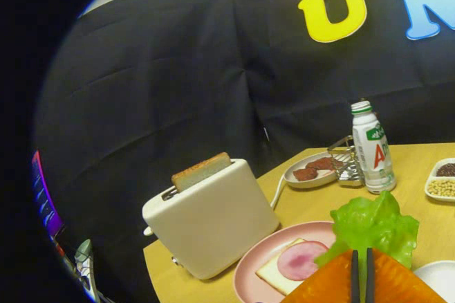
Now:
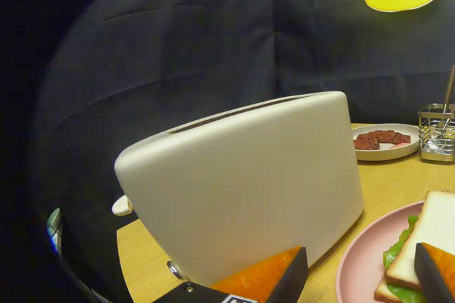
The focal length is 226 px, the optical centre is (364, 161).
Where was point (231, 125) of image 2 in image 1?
[183, 197]
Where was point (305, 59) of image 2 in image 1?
[273, 93]
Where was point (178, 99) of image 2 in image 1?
[174, 143]
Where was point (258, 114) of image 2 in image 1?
[193, 190]
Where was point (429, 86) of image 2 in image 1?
hidden
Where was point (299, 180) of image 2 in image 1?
[221, 215]
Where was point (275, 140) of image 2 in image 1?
[203, 199]
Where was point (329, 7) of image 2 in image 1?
[282, 43]
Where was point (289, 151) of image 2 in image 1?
[211, 203]
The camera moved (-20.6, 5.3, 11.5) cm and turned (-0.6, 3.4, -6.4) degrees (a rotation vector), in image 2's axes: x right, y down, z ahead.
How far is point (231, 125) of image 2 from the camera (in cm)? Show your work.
Match in image 1: (183, 197)
Lens distortion: too large to triangulate
Estimated depth ≈ 11.9 cm
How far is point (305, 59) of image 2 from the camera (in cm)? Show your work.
Match in image 1: (273, 93)
Lens distortion: too large to triangulate
Estimated depth ≈ 83.3 cm
